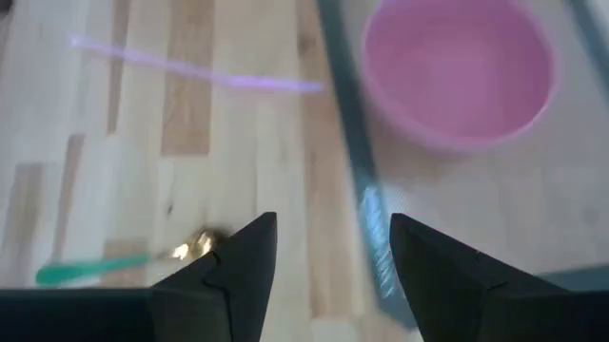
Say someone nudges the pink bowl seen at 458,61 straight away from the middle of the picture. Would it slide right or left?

Right

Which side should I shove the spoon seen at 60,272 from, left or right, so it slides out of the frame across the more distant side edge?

Left

